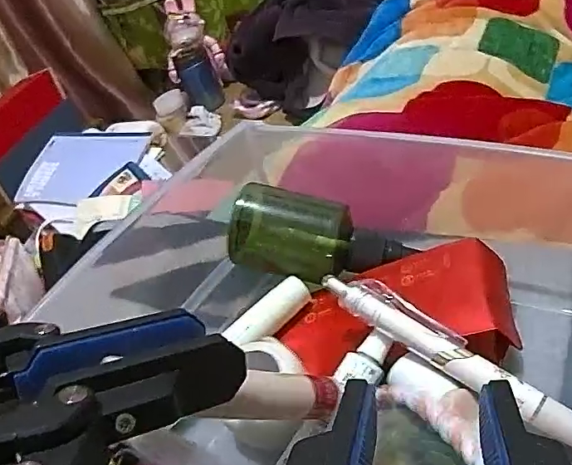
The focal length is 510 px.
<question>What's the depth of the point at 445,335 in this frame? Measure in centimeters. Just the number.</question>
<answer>17.4</answer>
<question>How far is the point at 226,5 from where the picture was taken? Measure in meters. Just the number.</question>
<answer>1.620</answer>
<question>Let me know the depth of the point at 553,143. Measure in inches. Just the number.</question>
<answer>15.8</answer>
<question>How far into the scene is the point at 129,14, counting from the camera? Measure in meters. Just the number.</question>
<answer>1.740</answer>
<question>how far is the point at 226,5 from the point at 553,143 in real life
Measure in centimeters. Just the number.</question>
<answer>146.9</answer>
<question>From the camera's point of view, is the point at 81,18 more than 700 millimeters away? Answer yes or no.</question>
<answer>Yes.</answer>
